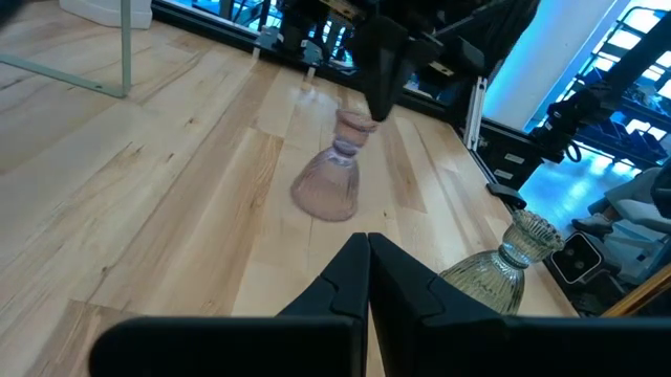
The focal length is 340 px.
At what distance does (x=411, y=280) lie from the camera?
7.2 centimetres

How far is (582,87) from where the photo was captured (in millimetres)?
698

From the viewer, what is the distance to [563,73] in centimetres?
353.2

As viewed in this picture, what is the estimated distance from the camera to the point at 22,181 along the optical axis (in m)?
0.240

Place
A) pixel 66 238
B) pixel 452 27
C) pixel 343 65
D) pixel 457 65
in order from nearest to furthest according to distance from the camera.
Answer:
pixel 66 238
pixel 457 65
pixel 452 27
pixel 343 65

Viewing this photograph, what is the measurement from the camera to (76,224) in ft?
0.746

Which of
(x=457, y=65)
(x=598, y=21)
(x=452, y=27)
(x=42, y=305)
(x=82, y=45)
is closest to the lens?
(x=42, y=305)

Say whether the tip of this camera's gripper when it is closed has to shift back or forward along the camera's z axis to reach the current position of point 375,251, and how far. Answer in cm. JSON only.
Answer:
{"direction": "back", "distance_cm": 2.1}

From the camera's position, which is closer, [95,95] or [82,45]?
[95,95]

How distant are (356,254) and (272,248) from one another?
0.196 m

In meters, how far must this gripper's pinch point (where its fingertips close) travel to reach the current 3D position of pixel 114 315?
0.166

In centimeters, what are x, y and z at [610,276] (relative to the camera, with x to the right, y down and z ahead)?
(26.8, 8.4, 33.0)

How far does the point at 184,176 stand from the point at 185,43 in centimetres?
38.8

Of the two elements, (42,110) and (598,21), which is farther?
(598,21)

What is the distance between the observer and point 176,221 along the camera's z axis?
0.854 ft

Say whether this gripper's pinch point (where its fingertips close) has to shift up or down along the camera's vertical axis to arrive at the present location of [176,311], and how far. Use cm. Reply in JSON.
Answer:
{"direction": "down", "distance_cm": 5.3}

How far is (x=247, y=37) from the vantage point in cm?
66.3

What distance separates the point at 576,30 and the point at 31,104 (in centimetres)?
432.7

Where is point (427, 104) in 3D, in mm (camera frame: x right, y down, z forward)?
(189, -186, 715)

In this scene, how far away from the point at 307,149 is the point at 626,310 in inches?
13.41

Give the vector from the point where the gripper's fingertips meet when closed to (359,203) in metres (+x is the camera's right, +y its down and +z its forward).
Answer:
(0.013, -0.007, 0.257)

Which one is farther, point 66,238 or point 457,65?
point 457,65

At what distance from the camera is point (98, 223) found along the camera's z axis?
0.234 metres

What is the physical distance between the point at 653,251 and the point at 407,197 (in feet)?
9.231

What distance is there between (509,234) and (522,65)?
161.55 inches

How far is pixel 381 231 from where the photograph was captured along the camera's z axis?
0.340m

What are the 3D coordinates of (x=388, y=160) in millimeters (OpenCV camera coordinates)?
(71, -44, 477)
